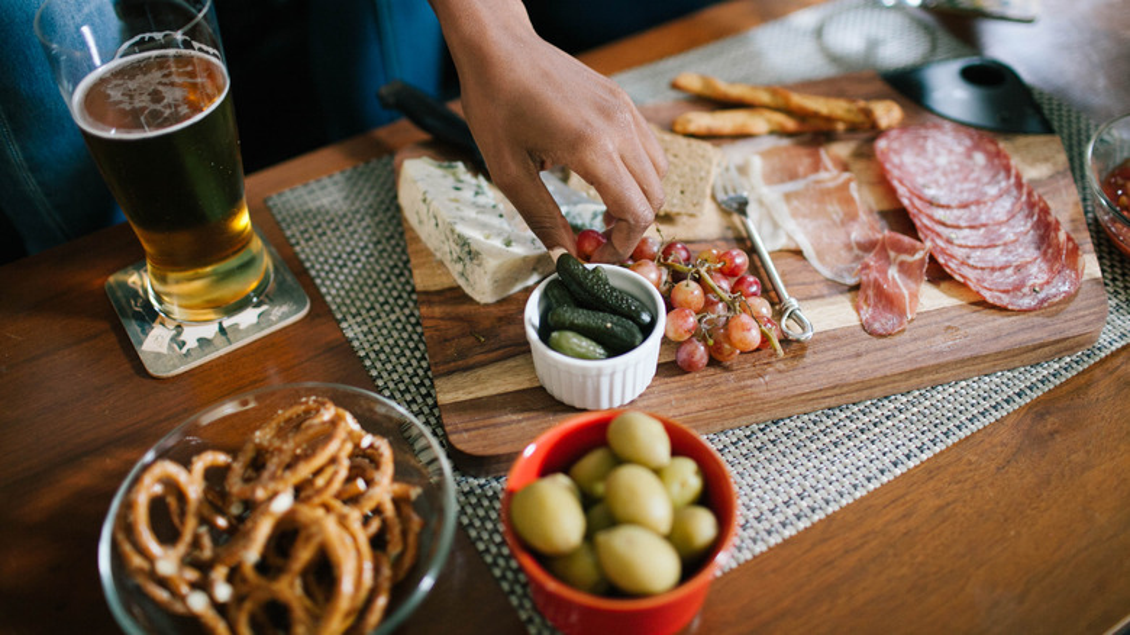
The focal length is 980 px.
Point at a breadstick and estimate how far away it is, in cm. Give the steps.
Pixel: (793, 102)
Endpoints: (671, 81), (900, 119)
Size in pixels = sqrt((900 - 671)**2 + (119 - 81)**2) = 232 px
Actual size ~ 18.3 cm
Depth = focal length * actual size / size in pixels = 980 * 18.3 / 232 = 77.3 cm
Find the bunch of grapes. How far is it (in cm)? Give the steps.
Pixel: (701, 299)
Endpoints: (586, 229), (781, 354)
Size in pixels = sqrt((781 - 586)**2 + (354 - 229)**2) = 232 px
Actual size ~ 14.4 cm
Depth = focal length * actual size / size in pixels = 980 * 14.4 / 232 = 60.8 cm
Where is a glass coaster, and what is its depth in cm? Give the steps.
Pixel: (203, 337)
Endpoints: (126, 329), (309, 308)
Size in pixels = sqrt((309 - 126)**2 + (329 - 308)**2) = 184 px
Actual size ~ 11.8 cm
Depth = focal length * actual size / size in pixels = 980 * 11.8 / 184 = 62.8 cm
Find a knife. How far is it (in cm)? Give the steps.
Pixel: (467, 144)
Endpoints: (383, 86), (603, 222)
Size in pixels = sqrt((603 - 383)**2 + (222 - 86)**2) = 259 px
Actual size ~ 19.4 cm
Depth = focal length * actual size / size in pixels = 980 * 19.4 / 259 = 73.4 cm
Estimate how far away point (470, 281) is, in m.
0.642
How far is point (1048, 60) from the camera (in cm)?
85.4
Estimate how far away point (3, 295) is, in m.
0.656
